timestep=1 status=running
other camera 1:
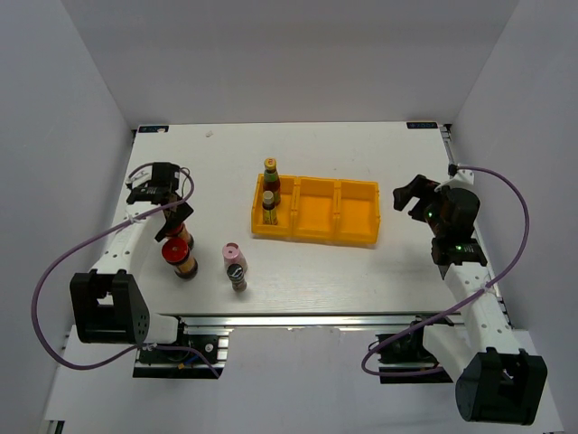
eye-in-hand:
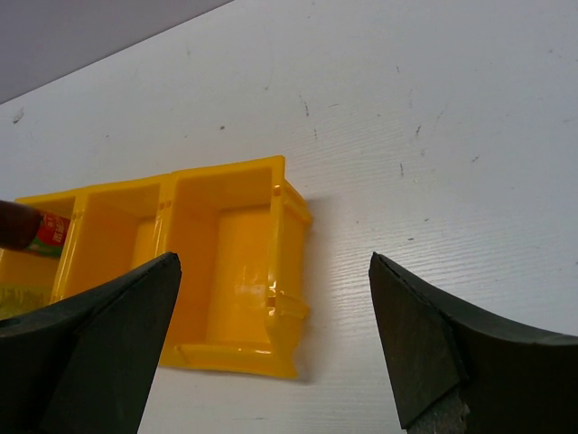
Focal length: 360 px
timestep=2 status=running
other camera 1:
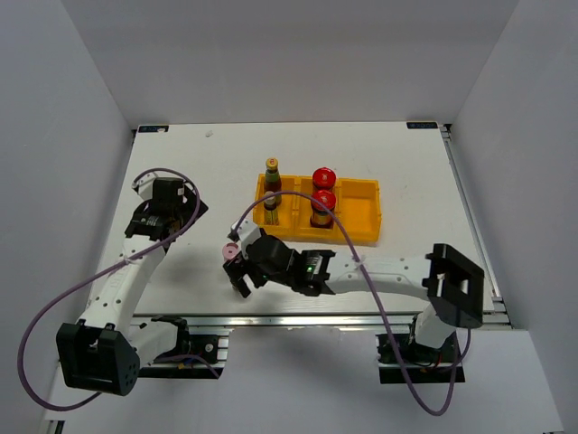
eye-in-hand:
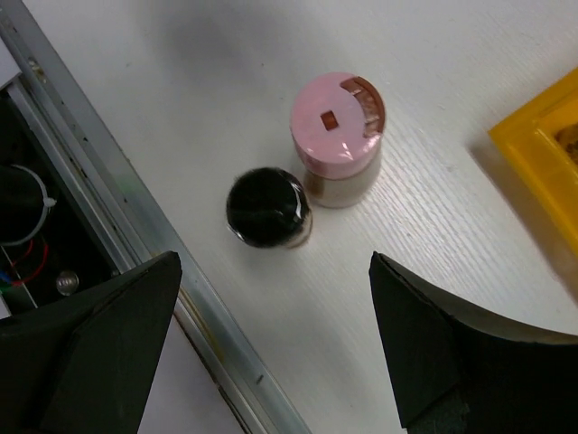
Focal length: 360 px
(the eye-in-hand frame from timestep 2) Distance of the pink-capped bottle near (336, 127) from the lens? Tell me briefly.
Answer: 169 millimetres, roughly.
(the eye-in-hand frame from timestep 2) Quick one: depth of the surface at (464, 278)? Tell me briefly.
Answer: About 256 millimetres from the camera.
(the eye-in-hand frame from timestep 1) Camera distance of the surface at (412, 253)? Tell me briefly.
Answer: Estimated at 310 millimetres.
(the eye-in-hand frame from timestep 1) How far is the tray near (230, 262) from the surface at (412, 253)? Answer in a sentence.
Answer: I'd say 182 millimetres.
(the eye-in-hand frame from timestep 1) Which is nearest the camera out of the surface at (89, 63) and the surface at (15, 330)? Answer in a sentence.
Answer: That would be the surface at (15, 330).
